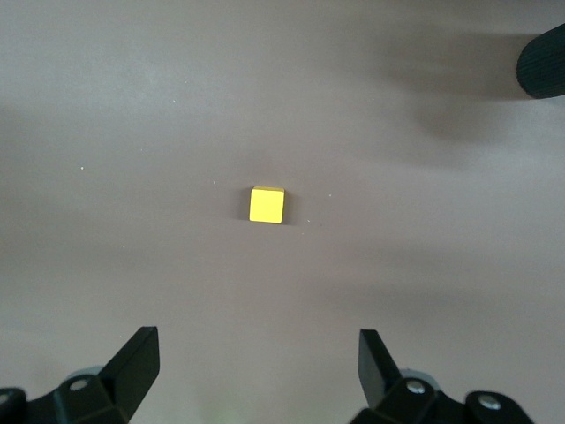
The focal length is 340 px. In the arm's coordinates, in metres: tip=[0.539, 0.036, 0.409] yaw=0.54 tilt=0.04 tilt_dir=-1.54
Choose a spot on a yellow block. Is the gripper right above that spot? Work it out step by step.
Yellow block: at (266, 205)
Going straight down, the gripper lands at: (280, 215)
Error right in the picture ~ -0.021 m
Error up in the picture ~ 0.017 m
Picture right, in the arm's axes = (cos(yaw), sin(yaw)) = (cos(0.54), sin(0.54)) = (0.858, 0.514)
Picture up, in the arm's axes = (-sin(yaw), cos(yaw)) = (-0.514, 0.858)
Move = error right * picture right + error up * picture up = -0.021 * (0.858, 0.514) + 0.017 * (-0.514, 0.858) = (-0.027, 0.004) m
Target = tip + move = (0.539, 0.036) + (-0.027, 0.004) = (0.512, 0.040) m
Distance to move = sqrt((-0.027)**2 + 0.004**2) = 0.027 m
Lined up (within 0.02 m)? 0.027 >= 0.02, so no
